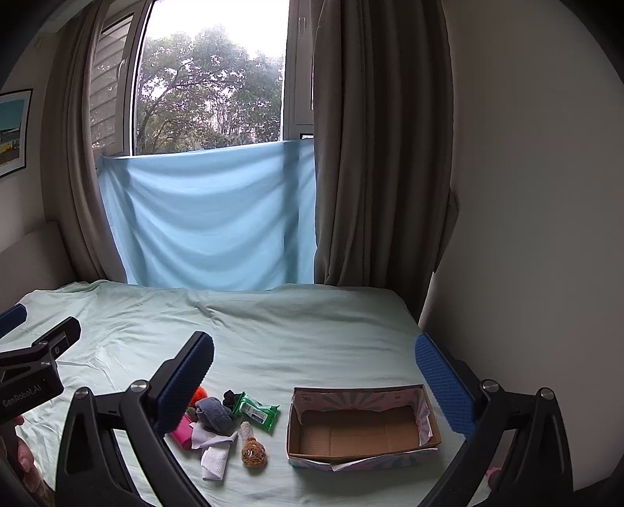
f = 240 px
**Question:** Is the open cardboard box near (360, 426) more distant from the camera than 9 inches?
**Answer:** Yes.

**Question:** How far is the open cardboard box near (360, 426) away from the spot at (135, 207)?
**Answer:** About 55.6 inches.

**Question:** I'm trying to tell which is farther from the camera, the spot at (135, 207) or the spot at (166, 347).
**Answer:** The spot at (135, 207).

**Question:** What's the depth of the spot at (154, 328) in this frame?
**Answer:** About 29.9 inches.

